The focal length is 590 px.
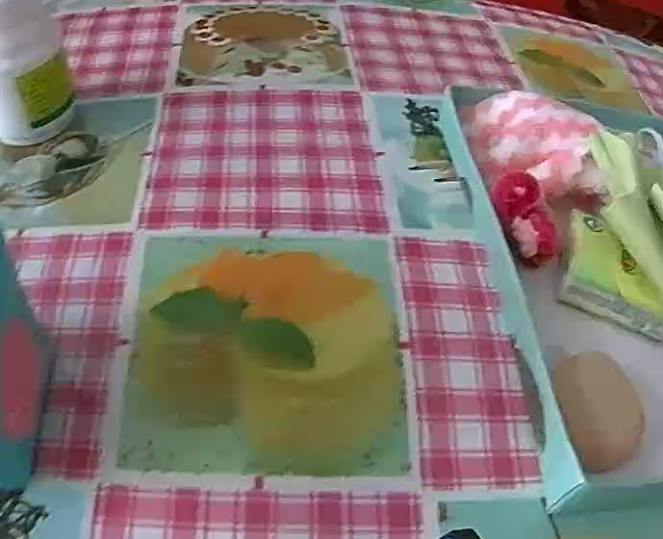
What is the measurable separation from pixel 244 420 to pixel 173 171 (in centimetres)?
14.4

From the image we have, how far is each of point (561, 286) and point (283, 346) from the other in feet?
0.423

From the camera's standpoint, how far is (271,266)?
0.259m

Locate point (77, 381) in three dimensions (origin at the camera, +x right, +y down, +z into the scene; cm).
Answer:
(-10.0, 4.4, 21.6)

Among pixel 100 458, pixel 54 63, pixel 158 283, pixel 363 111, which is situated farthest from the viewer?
pixel 363 111

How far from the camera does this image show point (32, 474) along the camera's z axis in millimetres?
189

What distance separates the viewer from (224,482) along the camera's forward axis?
19.7 centimetres

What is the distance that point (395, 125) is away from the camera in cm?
33.8

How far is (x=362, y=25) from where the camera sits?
1.348ft

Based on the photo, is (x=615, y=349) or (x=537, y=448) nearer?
(x=537, y=448)

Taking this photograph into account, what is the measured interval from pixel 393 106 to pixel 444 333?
0.162m

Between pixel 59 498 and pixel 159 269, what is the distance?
0.109 m

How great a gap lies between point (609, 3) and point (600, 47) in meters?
0.158

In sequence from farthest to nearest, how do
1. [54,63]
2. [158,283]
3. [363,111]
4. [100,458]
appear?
[363,111]
[54,63]
[158,283]
[100,458]

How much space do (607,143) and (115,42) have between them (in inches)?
12.53

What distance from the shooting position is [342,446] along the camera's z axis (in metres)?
0.210

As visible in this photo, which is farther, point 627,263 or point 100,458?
point 627,263

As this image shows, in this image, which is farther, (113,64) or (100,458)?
(113,64)

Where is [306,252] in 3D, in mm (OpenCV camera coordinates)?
(-11, -7, 265)

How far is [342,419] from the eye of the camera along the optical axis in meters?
0.217

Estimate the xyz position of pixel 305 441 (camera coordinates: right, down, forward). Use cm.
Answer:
(-0.8, 6.2, 21.0)

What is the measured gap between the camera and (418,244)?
10.89 inches

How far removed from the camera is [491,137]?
30.9 centimetres
